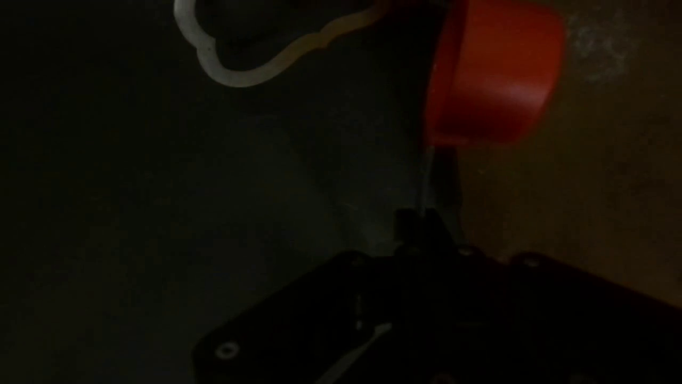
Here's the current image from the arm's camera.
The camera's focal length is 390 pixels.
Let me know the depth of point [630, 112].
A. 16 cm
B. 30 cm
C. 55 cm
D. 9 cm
B
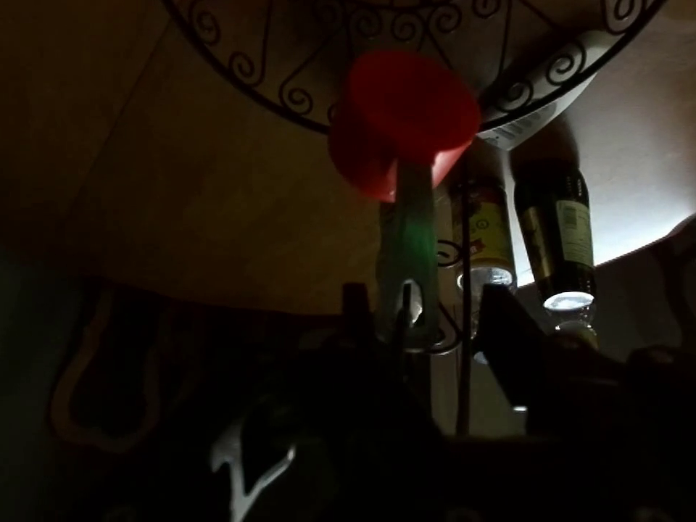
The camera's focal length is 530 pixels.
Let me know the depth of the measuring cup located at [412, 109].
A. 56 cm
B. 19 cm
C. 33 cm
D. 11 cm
B
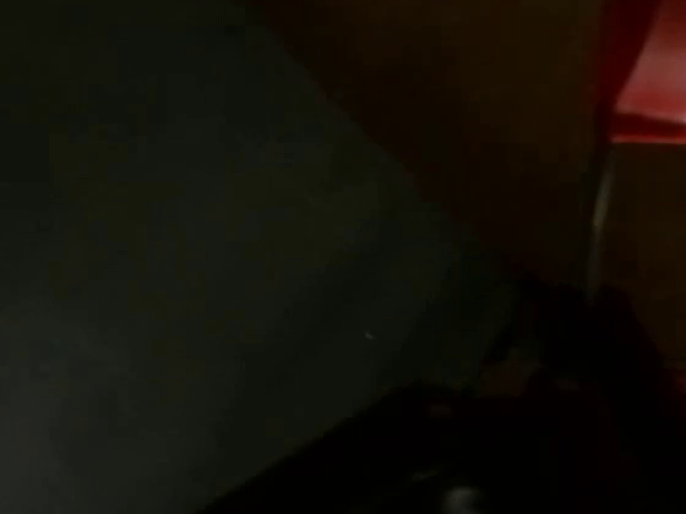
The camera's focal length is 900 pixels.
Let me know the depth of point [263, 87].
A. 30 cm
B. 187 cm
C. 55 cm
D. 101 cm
D
